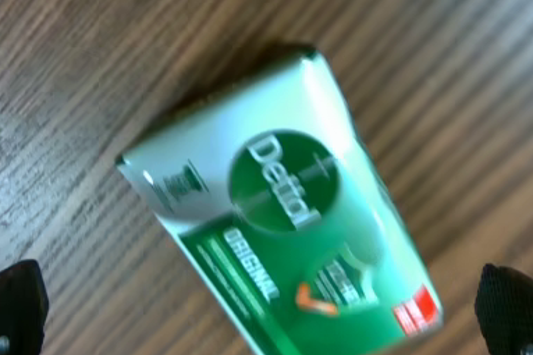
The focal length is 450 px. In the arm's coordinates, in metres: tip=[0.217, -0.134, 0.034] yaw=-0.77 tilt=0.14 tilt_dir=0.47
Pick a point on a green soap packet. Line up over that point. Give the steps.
Green soap packet: at (253, 176)
Going straight down, the gripper lands at: (268, 229)
Gap right in the image ~ -0.004 m
Gap up in the image ~ 0.014 m
Image right, in the arm's axes = (cos(yaw), sin(yaw)) = (cos(-0.77), sin(-0.77)) = (0.718, -0.696)
Image up, in the arm's axes = (-sin(yaw), cos(yaw)) = (0.696, 0.718)
Move = gap right * image right + gap up * image up = -0.004 * (0.718, -0.696) + 0.014 * (0.696, 0.718) = (0.007, 0.013) m
Target = tip + move = (0.217, -0.134) + (0.007, 0.013) = (0.224, -0.121) m
Distance to move = sqrt(0.007**2 + 0.013**2) = 0.015 m
Lined up already (within 0.02 m)? 0.015 < 0.02, so yes
